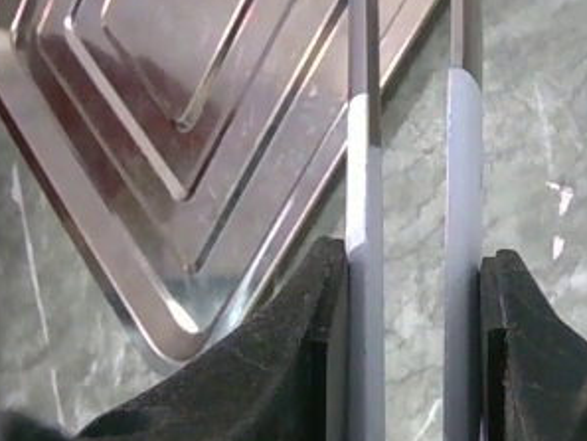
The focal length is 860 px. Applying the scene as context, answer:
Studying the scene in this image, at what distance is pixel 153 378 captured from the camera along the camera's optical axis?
42.0 centimetres

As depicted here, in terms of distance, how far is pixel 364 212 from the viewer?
14.9 cm

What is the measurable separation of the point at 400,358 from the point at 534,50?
119 mm

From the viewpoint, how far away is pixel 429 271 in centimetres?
29.3

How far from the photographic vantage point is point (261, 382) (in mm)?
89

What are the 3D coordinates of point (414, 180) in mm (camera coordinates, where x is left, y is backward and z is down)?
(-42, -296, -14)

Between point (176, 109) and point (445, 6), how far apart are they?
154 millimetres

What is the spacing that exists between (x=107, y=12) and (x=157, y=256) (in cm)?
11.9

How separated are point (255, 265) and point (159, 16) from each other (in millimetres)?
124

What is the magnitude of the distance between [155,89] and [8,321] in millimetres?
187

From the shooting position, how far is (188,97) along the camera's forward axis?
38.4 centimetres

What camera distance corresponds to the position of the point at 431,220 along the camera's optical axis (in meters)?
0.291

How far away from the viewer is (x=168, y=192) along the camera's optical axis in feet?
1.312

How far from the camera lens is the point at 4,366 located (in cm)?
52.6

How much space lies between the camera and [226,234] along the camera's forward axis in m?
0.371

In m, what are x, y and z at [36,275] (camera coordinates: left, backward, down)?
(0.133, -0.493, 0.028)

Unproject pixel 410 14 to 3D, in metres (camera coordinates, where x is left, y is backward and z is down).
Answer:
(-0.038, -0.278, -0.068)

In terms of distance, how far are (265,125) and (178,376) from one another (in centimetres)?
26.1
